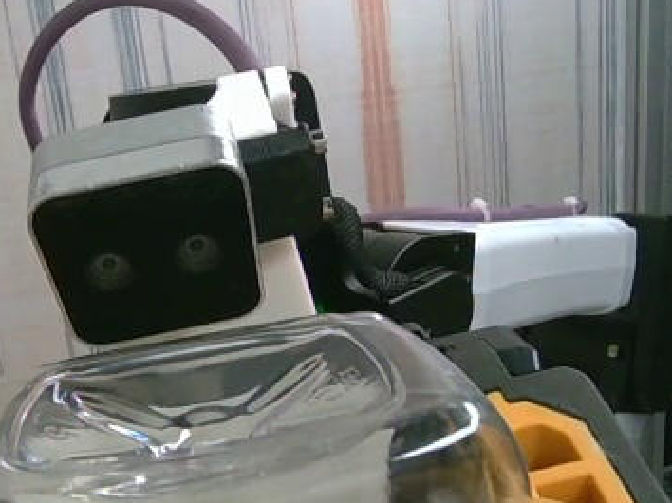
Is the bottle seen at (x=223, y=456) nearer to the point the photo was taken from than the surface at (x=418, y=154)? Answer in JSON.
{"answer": true}
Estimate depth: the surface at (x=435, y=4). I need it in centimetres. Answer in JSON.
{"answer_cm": 70.8}
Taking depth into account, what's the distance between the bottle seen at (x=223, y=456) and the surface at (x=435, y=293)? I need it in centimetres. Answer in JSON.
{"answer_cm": 22.2}
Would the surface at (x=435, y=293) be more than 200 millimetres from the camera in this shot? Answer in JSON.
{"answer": true}
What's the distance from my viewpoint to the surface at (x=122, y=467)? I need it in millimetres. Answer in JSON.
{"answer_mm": 68}
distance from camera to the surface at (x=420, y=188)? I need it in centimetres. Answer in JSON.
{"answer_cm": 74.6}
